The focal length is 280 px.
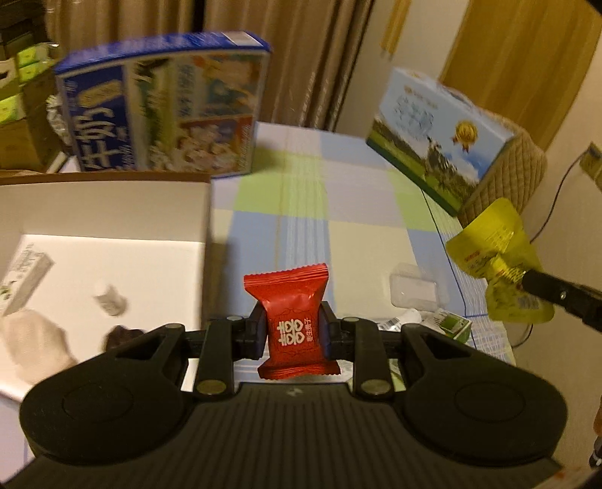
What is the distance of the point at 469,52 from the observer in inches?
17.53

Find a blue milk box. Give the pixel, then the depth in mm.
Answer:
(166, 105), 304 mm

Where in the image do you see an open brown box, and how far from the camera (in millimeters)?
(113, 211), 291 millimeters

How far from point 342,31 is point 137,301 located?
1.33 meters

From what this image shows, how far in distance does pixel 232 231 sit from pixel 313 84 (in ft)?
3.85

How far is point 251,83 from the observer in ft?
1.09

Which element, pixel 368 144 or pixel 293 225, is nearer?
pixel 293 225

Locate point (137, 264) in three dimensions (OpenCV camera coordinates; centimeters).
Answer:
(-19.9, 3.4, 31.7)

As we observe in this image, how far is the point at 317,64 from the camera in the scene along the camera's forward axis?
1171 millimetres

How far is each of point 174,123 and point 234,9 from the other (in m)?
1.15

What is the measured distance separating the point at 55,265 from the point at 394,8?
1143 mm

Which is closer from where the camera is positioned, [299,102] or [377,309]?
[377,309]

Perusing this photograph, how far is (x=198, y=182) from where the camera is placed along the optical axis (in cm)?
28.1

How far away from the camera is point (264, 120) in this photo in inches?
58.74

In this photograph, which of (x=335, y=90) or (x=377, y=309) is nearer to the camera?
(x=377, y=309)

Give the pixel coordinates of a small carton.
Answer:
[25, 271]

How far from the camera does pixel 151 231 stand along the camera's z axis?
1.082 ft

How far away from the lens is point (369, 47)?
99.6 centimetres

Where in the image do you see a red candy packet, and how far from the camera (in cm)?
(292,320), 13.5 cm

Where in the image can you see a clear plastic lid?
(414,290)

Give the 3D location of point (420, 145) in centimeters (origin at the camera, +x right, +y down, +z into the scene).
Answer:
(25.8, -18.9, 51.0)

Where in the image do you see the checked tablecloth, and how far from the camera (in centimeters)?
[339,233], 42.3 centimeters

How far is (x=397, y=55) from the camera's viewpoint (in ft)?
2.42
